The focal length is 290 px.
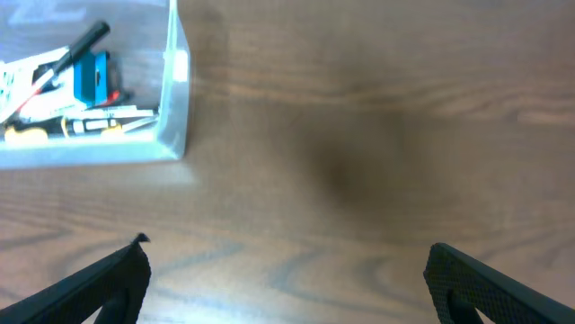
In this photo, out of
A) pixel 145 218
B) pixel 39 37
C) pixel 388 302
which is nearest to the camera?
pixel 388 302

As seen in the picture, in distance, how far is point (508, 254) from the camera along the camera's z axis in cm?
31.6

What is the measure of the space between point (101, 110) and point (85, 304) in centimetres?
34.5

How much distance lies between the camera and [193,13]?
1.387 feet

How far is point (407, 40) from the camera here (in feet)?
1.35

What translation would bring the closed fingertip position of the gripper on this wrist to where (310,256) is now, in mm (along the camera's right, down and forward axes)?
(28, 68, 220)

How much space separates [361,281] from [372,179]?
11.3cm

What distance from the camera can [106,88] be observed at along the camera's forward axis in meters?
0.35

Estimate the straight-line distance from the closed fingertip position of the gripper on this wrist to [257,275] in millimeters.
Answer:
232

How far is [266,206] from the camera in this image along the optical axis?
1.089 feet

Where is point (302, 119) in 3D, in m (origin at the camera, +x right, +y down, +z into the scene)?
(0.022, -0.052, 0.368)

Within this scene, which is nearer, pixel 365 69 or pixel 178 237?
pixel 178 237

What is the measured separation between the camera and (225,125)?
0.36 meters

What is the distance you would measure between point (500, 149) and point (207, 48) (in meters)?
0.40

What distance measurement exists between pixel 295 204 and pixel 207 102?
0.566 ft

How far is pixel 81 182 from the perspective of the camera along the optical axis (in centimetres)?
33.9

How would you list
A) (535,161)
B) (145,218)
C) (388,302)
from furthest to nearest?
(535,161)
(145,218)
(388,302)

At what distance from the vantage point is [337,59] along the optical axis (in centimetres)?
39.8

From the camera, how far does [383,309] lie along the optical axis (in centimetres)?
29.8

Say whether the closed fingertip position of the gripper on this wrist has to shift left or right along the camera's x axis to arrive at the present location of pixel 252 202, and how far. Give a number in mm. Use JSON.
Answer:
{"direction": "left", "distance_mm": 37}

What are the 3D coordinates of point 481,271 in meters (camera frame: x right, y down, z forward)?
(0.050, 0.028, 0.074)

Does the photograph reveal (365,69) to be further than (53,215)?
Yes

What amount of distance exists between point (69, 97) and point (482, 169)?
0.49 meters

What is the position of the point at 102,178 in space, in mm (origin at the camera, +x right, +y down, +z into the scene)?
(-214, 21, 340)

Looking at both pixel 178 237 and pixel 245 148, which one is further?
pixel 245 148

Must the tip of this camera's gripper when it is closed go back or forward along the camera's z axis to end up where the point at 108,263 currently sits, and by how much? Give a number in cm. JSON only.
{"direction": "back", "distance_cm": 1.9}

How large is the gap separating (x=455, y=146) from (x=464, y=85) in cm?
9.2
